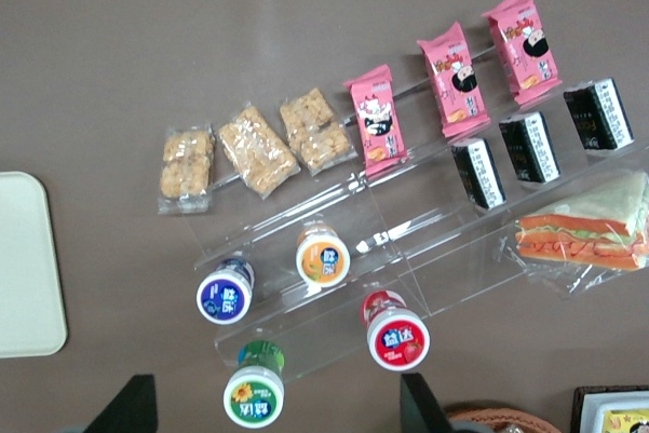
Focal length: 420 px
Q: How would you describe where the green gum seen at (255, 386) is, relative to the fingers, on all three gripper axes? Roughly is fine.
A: Left: 0.04 meters, down: 0.11 meters and forward: 0.21 meters.
